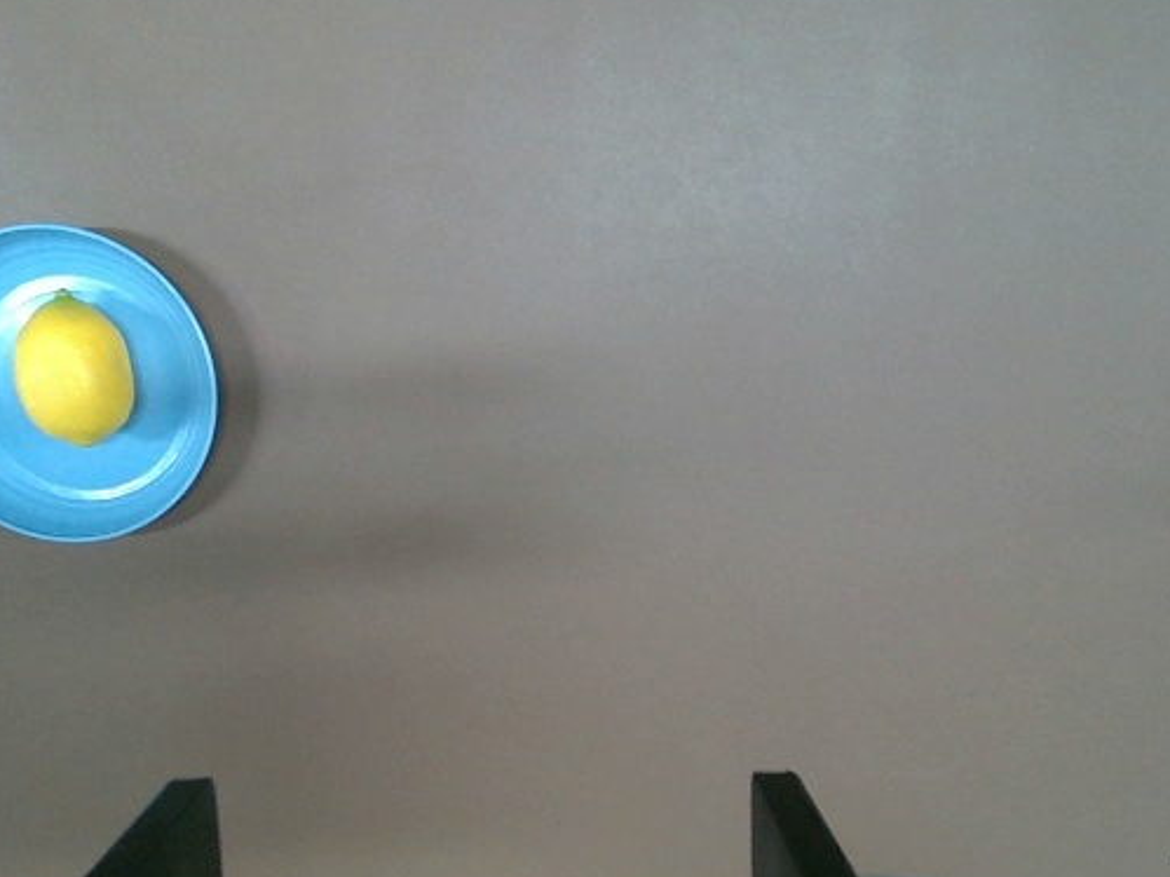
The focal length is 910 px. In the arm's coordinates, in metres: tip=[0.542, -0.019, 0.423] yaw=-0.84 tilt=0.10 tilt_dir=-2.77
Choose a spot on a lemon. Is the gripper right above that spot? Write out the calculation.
Lemon: at (73, 371)
Going straight down, the gripper lands at: (545, 414)
Offset right in the picture ≈ -0.268 m
Offset up in the picture ≈ 0.037 m
Picture right, in the arm's axes = (cos(yaw), sin(yaw)) = (cos(-0.84), sin(-0.84)) = (0.667, -0.745)
Picture up, in the arm's axes = (-sin(yaw), cos(yaw)) = (0.745, 0.667)
Move = offset right × picture right + offset up × picture up = -0.268 × (0.667, -0.745) + 0.037 × (0.745, 0.667) = (-0.151, 0.224) m
New position = tip + move = (0.542, -0.019) + (-0.151, 0.224) = (0.391, 0.205) m
Length of the move = √((-0.151)² + 0.224²) = 0.270 m
Lined up (within 0.02 m)? 0.270 ≥ 0.02, so no
